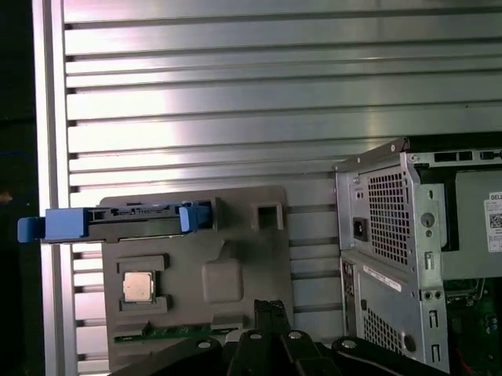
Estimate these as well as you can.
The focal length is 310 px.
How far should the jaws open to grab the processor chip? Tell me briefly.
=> About 34 mm across.
